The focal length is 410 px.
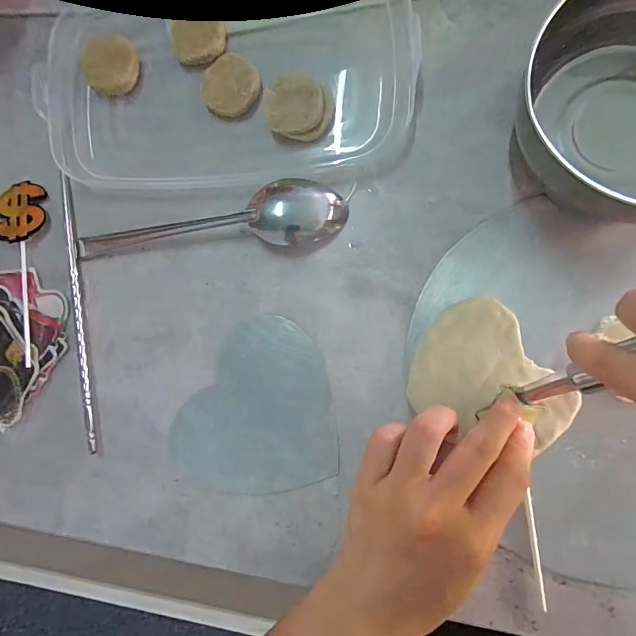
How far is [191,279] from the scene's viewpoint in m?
0.262

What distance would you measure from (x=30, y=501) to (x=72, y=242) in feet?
0.567

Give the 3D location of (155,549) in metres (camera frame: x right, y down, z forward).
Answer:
(-0.099, 0.141, 0.249)

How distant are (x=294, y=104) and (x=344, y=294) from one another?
119 mm

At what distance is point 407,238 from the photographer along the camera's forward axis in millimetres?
245

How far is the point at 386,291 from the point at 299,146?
0.355 ft

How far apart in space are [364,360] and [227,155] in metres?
0.160

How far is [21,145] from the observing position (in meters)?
0.287

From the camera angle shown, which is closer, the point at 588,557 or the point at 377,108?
the point at 588,557

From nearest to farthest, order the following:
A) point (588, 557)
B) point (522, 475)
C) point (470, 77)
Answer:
1. point (522, 475)
2. point (588, 557)
3. point (470, 77)

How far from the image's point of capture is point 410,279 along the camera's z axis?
24.2cm

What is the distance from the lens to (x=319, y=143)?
0.259 meters

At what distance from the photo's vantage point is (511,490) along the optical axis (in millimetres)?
185

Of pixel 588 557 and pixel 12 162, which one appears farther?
pixel 12 162

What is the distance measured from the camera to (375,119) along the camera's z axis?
255 millimetres

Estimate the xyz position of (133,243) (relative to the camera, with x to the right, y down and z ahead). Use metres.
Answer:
(-0.124, -0.050, 0.273)

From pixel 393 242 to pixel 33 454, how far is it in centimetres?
26.9

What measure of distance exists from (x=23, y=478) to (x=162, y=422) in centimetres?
10.4

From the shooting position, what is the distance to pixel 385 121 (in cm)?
25.3

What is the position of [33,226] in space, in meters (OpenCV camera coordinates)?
(-0.193, -0.062, 0.276)

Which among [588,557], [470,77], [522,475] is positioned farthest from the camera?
[470,77]

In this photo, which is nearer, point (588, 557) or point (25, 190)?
point (588, 557)

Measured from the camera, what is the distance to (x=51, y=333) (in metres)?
0.267
